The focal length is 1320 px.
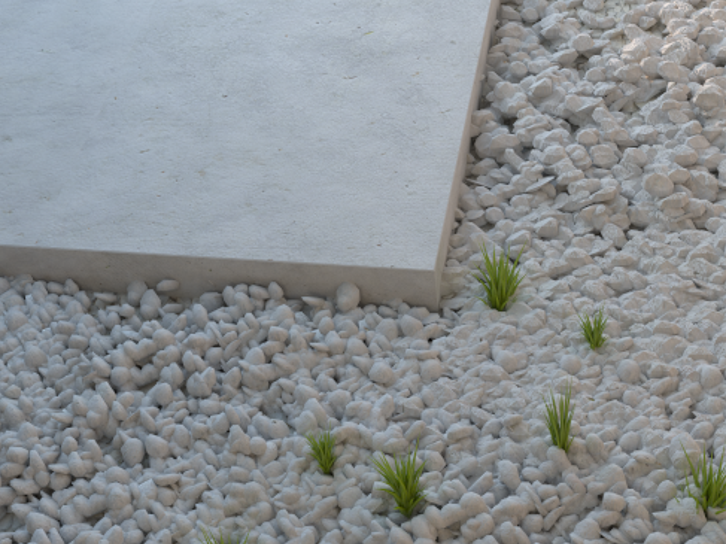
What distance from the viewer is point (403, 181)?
2.51 metres

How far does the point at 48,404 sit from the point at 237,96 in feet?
2.66

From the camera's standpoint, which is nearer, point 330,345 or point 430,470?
point 430,470

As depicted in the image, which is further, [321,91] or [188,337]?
[321,91]

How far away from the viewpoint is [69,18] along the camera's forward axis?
3.04 meters

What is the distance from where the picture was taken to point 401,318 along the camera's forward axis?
238cm

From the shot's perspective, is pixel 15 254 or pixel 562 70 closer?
pixel 15 254

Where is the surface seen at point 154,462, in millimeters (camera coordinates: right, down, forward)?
(-352, 322, 2193)

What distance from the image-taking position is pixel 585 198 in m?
2.51

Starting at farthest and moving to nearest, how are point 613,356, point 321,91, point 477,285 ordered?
point 321,91 → point 477,285 → point 613,356

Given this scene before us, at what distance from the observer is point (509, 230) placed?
2502 mm

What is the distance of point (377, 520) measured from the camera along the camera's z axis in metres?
2.07

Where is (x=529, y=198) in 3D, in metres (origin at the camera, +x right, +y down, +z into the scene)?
(0.32, -0.14, 2.56)

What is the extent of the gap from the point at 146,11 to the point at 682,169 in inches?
49.9

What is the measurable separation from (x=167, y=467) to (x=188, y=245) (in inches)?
18.2

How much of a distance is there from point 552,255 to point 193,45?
98 cm

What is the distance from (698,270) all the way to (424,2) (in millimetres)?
920

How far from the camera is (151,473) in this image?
2.18 meters

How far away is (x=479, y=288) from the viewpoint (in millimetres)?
2411

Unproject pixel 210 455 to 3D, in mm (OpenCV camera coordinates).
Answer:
(-255, 307, 2181)

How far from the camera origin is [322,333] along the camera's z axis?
2.35 meters

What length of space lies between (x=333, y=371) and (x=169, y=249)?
16.1 inches

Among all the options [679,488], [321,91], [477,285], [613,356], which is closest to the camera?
[679,488]
